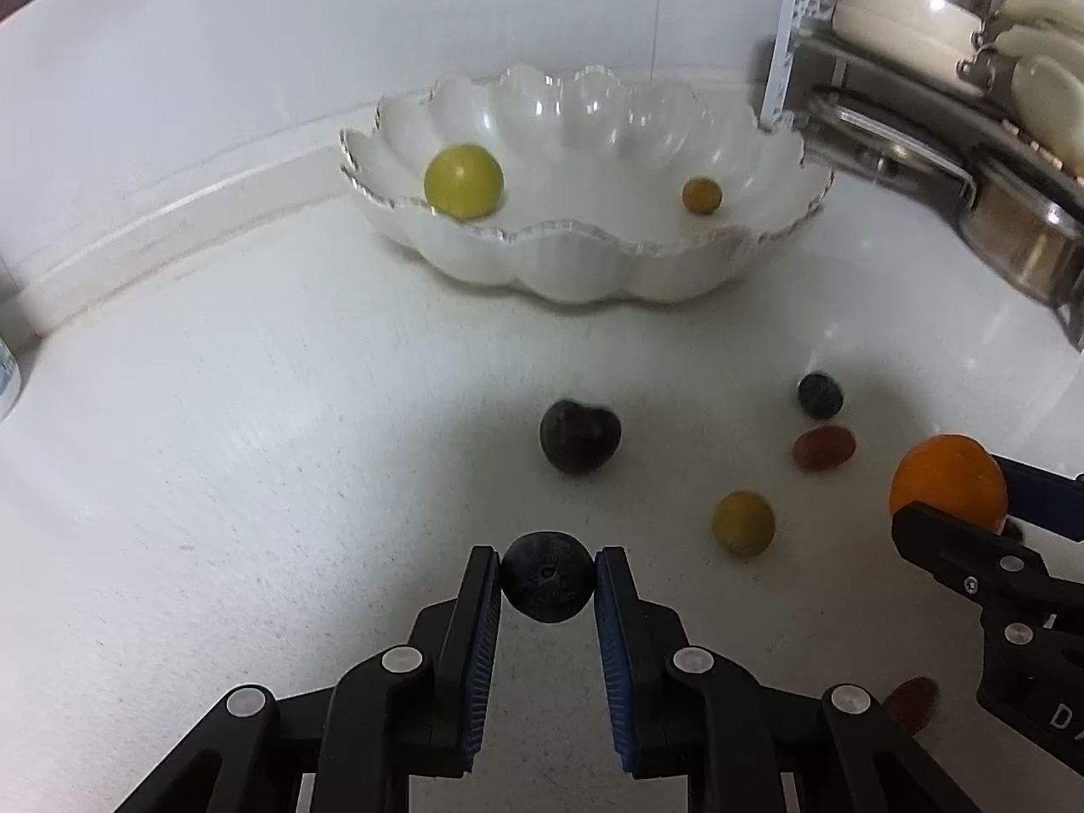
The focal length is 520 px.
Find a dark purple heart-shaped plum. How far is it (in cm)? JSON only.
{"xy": [580, 437], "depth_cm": 18.5}
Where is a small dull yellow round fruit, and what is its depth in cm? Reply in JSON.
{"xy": [744, 524], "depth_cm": 16.7}
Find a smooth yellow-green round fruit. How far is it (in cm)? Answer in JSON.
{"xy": [464, 183], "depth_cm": 27.5}
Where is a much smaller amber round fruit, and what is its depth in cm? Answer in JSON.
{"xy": [702, 195], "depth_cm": 30.0}
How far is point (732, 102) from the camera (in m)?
0.315
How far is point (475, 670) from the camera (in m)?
0.079
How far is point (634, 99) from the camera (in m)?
0.348
